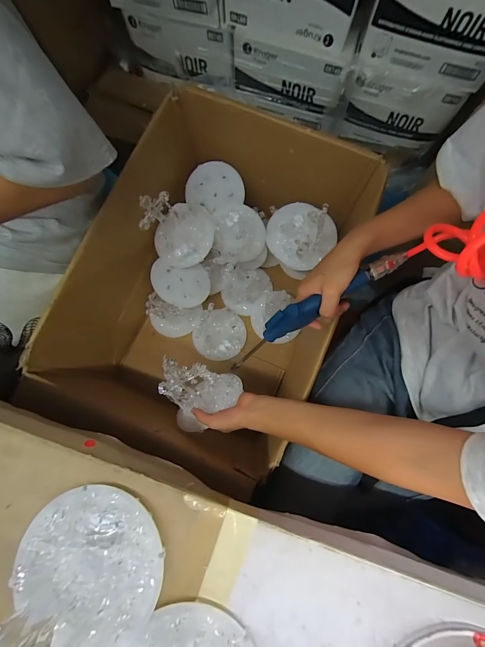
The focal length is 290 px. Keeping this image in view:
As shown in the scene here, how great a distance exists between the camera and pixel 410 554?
272mm

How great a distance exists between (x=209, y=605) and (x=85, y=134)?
1.604 ft

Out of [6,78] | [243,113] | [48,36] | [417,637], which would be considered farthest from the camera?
[48,36]

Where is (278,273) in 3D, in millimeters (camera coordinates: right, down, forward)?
(96, -128, 756)

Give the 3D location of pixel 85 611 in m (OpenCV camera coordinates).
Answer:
(-0.125, 0.229, 0.223)

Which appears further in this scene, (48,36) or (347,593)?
(48,36)

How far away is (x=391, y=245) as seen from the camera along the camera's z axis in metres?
0.366

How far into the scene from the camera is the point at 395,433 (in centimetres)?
27.8

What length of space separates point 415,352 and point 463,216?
180 mm

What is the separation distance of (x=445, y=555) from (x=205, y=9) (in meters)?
1.609

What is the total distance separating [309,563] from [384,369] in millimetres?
267

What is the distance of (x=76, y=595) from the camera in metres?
0.228

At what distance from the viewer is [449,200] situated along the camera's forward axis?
1.107 feet

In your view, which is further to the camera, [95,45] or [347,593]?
[95,45]

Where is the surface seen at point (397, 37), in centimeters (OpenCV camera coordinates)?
(43.0, -78.8, 81.4)

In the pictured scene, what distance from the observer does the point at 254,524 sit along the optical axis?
259 millimetres

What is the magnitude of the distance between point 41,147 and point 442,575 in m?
0.570

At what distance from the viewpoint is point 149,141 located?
576 mm

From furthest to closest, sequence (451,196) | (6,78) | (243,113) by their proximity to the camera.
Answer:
(243,113)
(451,196)
(6,78)

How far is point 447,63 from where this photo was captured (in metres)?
0.822

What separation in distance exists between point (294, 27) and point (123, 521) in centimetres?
127.9

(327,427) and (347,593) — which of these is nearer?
(347,593)

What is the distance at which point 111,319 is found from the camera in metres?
0.646
